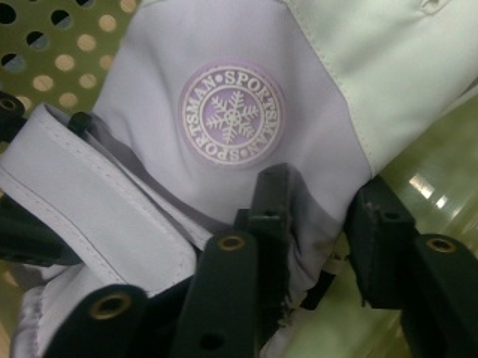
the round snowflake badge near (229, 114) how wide 2.7 cm
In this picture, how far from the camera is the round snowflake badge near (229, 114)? 8.6 cm
